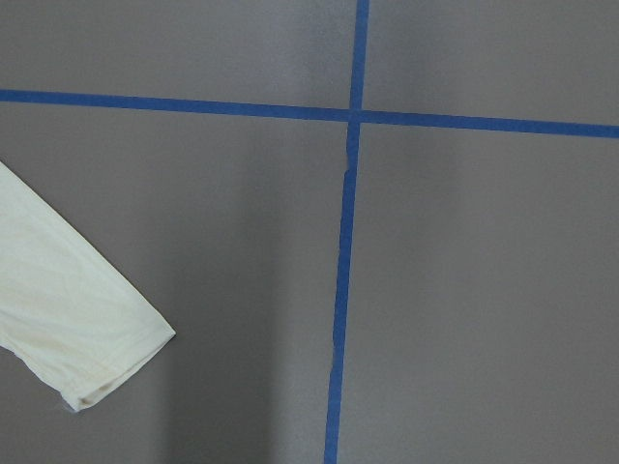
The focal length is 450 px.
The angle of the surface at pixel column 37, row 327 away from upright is 89°.
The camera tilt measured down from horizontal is 87°.
